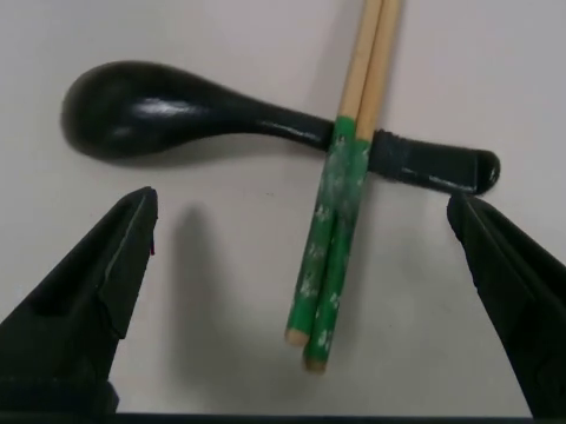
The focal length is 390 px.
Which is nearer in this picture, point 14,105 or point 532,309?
point 532,309

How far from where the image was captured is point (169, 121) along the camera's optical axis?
0.143 m

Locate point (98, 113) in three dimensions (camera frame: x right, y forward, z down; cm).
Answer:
(-6.9, 14.2, -3.7)

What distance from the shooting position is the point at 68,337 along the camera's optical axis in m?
0.070

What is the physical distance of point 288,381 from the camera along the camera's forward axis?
0.495 ft

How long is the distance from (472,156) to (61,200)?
171mm

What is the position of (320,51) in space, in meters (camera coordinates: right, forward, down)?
(0.019, 0.197, -0.083)

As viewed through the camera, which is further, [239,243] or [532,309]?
[239,243]

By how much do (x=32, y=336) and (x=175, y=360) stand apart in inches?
3.39

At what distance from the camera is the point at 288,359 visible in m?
0.153

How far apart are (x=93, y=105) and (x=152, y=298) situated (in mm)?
78

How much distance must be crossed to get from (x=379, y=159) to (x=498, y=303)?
2.81 inches

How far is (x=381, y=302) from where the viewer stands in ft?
0.540

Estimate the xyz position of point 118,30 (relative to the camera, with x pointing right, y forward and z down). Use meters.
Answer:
(-0.082, 0.188, -0.091)

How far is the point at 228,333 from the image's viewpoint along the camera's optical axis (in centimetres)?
15.3

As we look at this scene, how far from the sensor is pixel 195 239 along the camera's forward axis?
0.533ft

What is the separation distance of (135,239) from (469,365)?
0.472 ft

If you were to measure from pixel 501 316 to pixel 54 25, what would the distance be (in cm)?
22.4

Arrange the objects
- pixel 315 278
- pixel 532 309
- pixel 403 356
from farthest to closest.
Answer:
pixel 403 356 > pixel 315 278 > pixel 532 309

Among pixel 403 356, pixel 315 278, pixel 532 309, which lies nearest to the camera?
pixel 532 309

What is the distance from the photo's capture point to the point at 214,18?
19.7 cm

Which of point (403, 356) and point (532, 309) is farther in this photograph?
point (403, 356)

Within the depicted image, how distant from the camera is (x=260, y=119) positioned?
14.3cm
